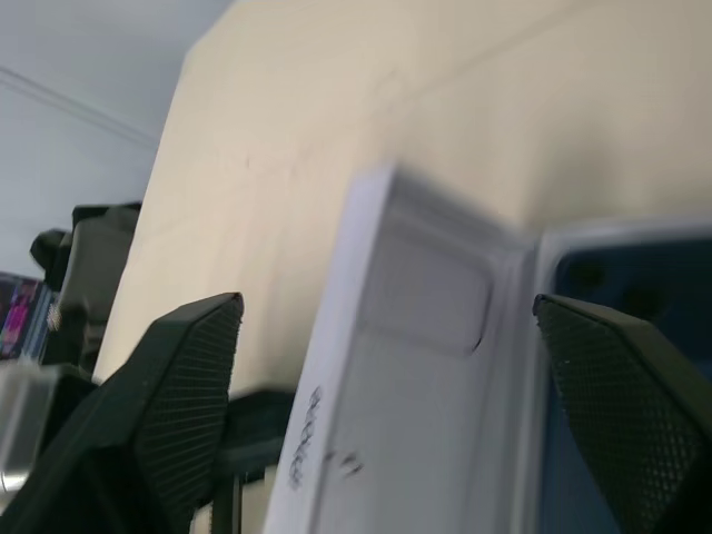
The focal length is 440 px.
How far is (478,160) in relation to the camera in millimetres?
217

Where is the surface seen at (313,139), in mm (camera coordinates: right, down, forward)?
(-29, -98, 339)

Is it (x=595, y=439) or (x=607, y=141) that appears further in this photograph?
(x=607, y=141)

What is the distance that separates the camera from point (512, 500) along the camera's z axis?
0.434 ft

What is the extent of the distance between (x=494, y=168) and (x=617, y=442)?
159mm

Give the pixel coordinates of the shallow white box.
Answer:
[606, 230]

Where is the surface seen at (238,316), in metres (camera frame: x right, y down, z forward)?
(-0.026, 0.011, 0.101)

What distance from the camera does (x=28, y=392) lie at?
0.532 feet

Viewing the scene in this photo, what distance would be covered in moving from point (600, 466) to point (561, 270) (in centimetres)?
7.9

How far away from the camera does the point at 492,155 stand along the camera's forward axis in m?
0.212

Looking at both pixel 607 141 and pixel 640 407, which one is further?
pixel 607 141

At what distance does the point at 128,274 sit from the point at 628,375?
0.691 meters

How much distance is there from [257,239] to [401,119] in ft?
0.509

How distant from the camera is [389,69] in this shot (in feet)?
0.968

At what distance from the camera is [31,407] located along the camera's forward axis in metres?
0.160

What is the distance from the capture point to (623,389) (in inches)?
2.73

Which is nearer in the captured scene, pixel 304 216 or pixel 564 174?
pixel 564 174

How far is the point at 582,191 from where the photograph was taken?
0.562ft
